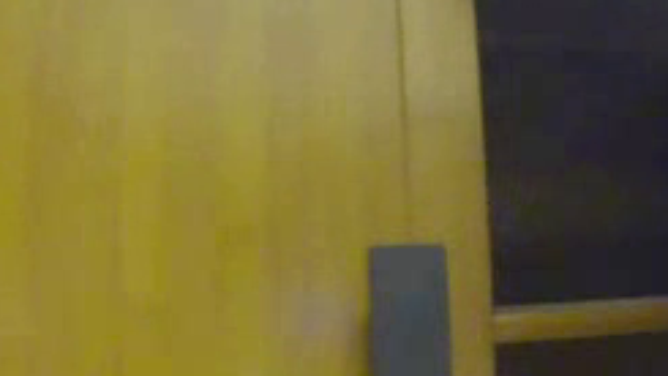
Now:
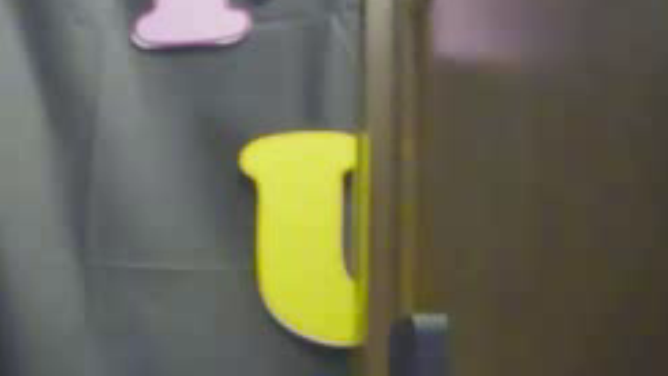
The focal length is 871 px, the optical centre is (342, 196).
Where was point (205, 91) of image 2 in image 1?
out of view
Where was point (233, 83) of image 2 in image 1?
hidden
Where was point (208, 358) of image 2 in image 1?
out of view
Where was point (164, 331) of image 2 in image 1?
out of view
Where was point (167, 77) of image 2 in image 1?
out of view
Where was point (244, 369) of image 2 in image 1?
hidden
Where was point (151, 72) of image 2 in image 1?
out of view
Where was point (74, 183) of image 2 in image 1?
out of view
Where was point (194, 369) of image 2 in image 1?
out of view
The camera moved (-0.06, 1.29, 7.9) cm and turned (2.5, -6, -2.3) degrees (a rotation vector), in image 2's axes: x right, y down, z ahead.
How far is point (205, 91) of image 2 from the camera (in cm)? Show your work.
Same point in image 1: out of view, so can't triangulate
Depth ≈ 87.4 cm
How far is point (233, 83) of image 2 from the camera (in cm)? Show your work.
Same point in image 1: hidden, so can't triangulate
Depth ≈ 87.5 cm
